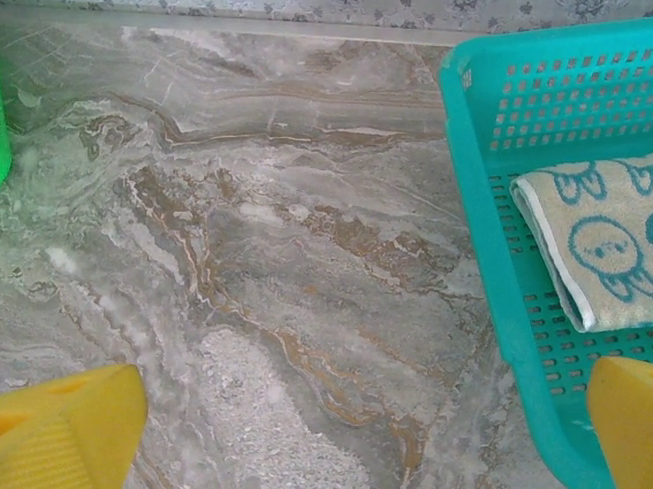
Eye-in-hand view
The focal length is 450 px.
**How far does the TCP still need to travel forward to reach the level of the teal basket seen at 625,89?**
26.3 cm

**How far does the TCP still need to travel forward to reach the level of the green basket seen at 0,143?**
28.9 cm

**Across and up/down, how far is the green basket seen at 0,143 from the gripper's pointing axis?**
left by 29.9 cm, down by 3.2 cm

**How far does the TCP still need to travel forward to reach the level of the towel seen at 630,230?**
20.4 cm

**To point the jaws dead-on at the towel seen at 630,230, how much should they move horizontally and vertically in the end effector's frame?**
right by 18.6 cm, down by 7.1 cm

